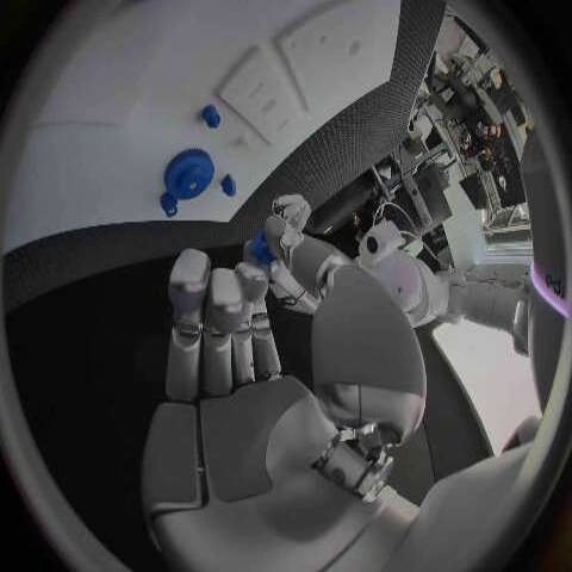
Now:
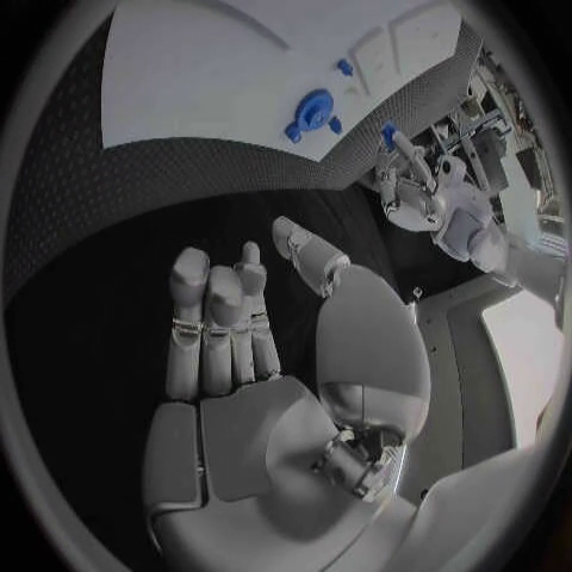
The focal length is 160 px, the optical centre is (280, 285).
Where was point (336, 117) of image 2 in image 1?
[229, 175]
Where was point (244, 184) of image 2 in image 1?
[139, 256]
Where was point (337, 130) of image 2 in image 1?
[230, 192]
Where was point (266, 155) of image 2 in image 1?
[152, 228]
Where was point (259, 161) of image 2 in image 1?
[145, 234]
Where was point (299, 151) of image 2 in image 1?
[195, 217]
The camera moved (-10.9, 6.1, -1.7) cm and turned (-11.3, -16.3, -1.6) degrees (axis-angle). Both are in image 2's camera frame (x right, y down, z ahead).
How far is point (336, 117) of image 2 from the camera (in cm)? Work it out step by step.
Same point in image 1: (229, 175)
Lens distortion: too large to triangulate
Depth by eye ≈ 20.7 cm
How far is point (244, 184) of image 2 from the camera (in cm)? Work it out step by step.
Same point in image 1: (139, 256)
Lens distortion: too large to triangulate
Depth by eye ≈ 28.1 cm
